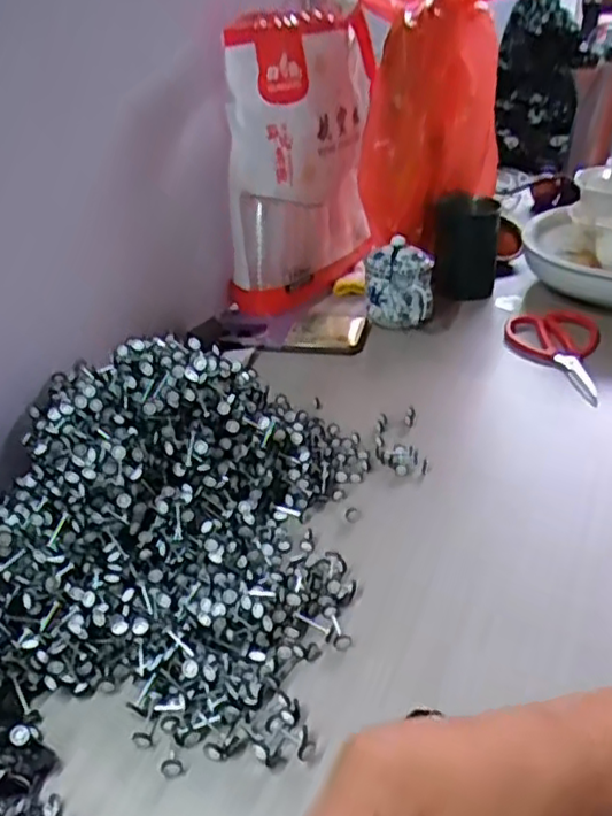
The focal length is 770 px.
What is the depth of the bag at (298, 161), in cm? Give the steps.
Edge pixels: (296, 11), (304, 304)
Actual size across the line of sight ~ 32.5 cm
Size in pixels = sqrt((304 - 296)**2 + (304 - 11)**2) = 293 px
Distance = focal length * actual size / size in pixels = 770 * 32.5 / 293 = 85.4 cm
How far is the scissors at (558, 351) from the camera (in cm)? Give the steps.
Edge pixels: (504, 329), (598, 394)
Actual size across the line of sight ~ 11.3 cm
Size in pixels = sqrt((598 - 504)**2 + (394 - 329)**2) = 114 px
Distance = focal length * actual size / size in pixels = 770 * 11.3 / 114 = 76.3 cm
